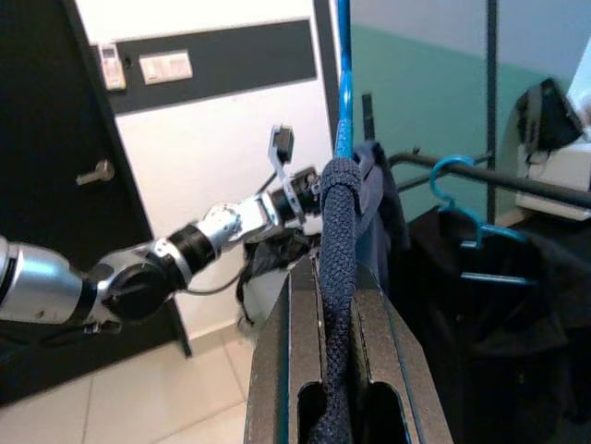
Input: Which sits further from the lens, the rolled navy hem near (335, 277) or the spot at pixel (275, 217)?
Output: The spot at pixel (275, 217), I'd say.
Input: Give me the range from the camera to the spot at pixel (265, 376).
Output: The camera is 6.6 centimetres from the spot at pixel (265, 376).
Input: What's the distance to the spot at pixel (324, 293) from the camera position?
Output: Its depth is about 8.2 centimetres.
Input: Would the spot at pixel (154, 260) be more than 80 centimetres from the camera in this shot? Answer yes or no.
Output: No
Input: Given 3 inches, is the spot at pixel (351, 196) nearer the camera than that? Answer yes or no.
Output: No
